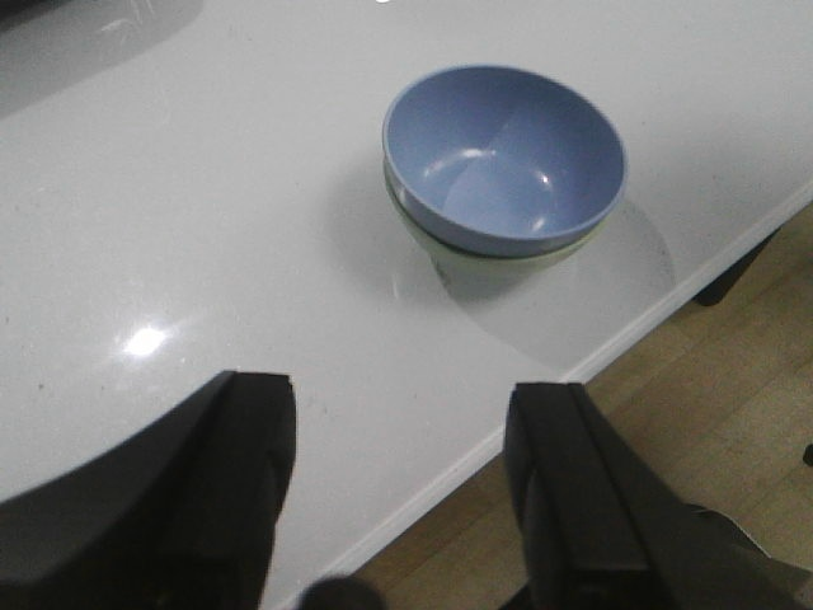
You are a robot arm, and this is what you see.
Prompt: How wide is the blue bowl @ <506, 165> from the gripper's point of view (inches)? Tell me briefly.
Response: Around 5.1 inches, I'd say.

